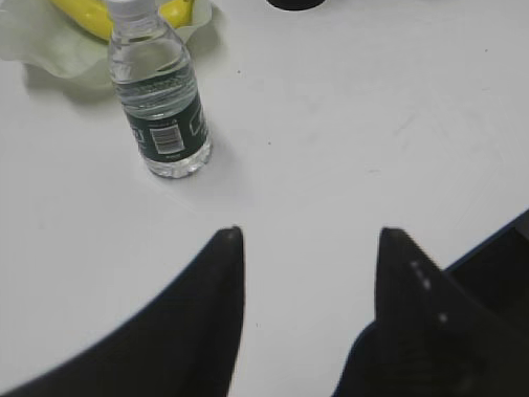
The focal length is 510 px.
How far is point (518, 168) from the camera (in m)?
0.433
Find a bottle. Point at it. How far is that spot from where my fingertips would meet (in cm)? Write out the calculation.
Where the fingertips would meet: pixel (309, 277), depth ≈ 12.0 cm
Bottle: pixel (156, 94), depth ≈ 36.4 cm
Ahead = object depth − fingertip depth = 36.4 − 12.0 = 24.4 cm
Right of the fingertips ≈ -10.2 cm
Down from the fingertips ≈ -5.7 cm
Distance = √(ahead² + right² + down²) = √(24.4² + (-10.2)² + (-5.7)²) = 27.1 cm
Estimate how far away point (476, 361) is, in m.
0.069
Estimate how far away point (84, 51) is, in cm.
55.4
